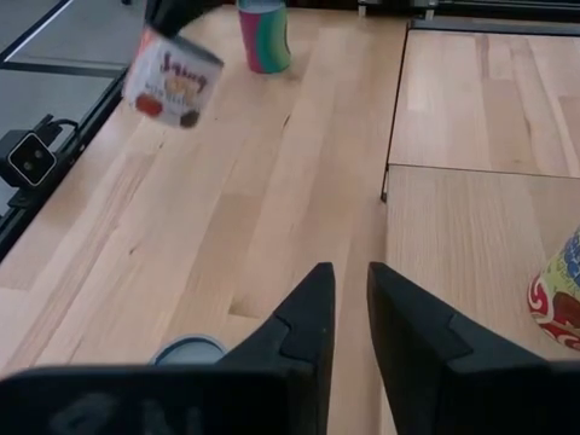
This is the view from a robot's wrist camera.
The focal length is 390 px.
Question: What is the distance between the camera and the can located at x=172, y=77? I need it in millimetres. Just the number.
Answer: 297

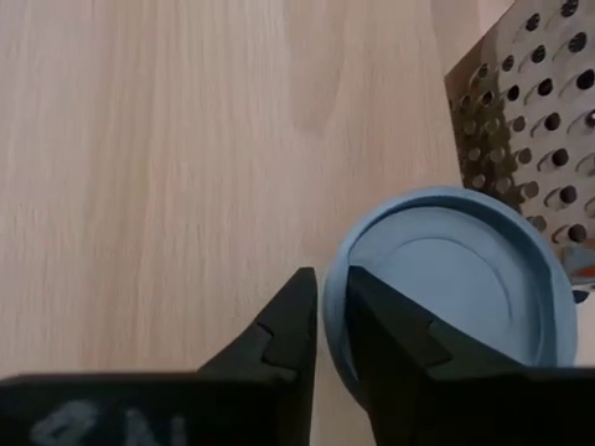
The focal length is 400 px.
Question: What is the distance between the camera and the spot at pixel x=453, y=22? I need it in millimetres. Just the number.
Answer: 187

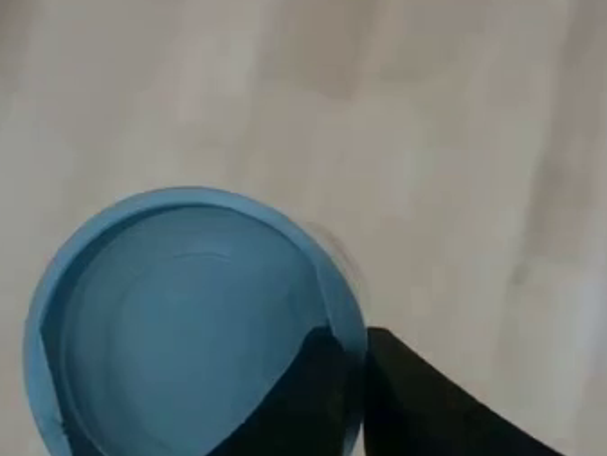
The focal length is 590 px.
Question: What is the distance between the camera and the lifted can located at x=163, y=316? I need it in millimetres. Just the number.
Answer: 120

